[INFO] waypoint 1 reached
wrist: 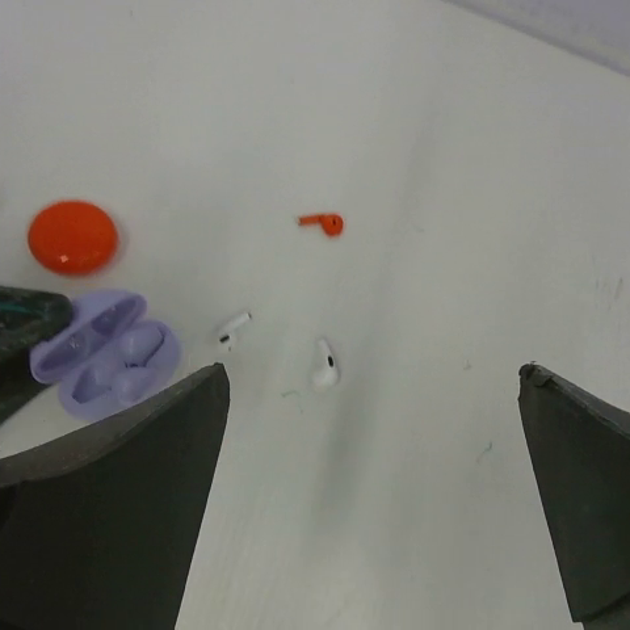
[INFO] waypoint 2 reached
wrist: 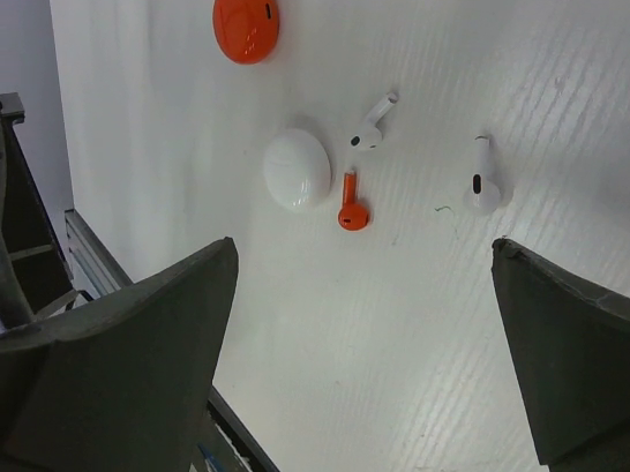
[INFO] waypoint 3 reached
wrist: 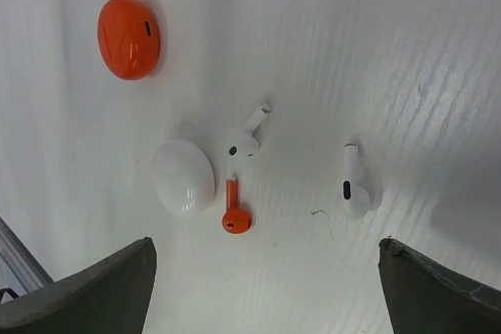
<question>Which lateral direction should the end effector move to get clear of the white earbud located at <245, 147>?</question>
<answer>right</answer>
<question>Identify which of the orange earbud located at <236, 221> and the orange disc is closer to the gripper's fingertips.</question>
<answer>orange earbud</answer>
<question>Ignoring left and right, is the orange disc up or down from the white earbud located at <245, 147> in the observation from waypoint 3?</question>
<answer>up</answer>
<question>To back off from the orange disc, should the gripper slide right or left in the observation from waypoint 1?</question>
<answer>right</answer>
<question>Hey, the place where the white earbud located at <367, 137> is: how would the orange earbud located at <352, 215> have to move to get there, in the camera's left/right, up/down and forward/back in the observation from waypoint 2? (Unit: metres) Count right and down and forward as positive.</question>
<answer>[0.008, -0.038, -0.023]</answer>
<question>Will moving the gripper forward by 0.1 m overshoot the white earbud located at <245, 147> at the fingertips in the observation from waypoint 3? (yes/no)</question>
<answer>Yes</answer>
